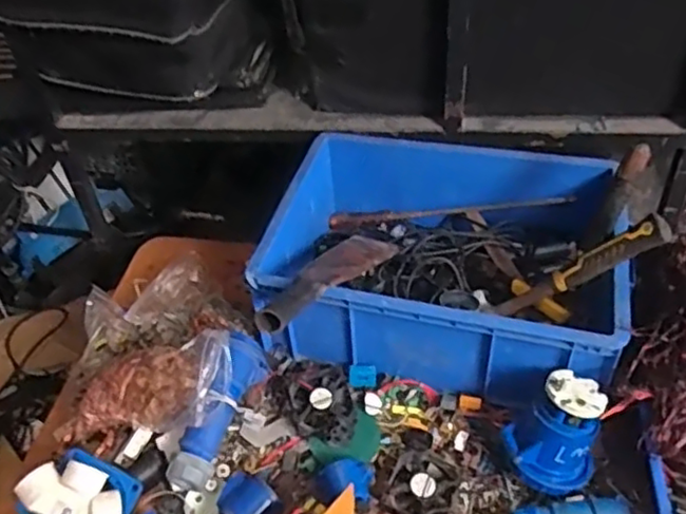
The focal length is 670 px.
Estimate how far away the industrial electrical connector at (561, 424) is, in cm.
80.6
